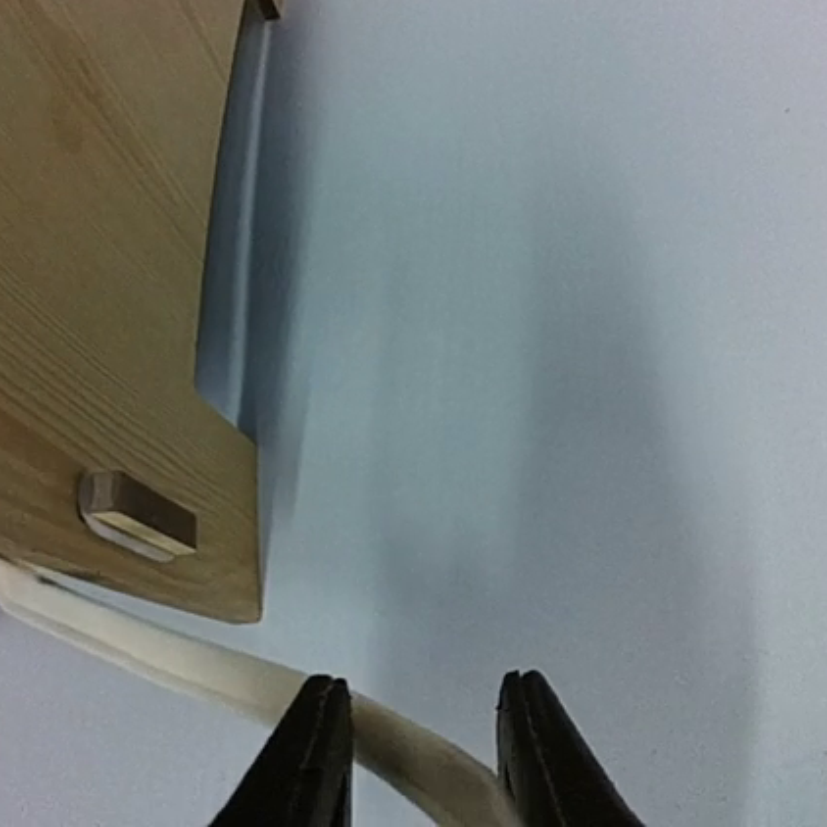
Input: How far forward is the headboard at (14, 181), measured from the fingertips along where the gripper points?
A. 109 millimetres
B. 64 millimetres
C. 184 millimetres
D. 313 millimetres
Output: B.
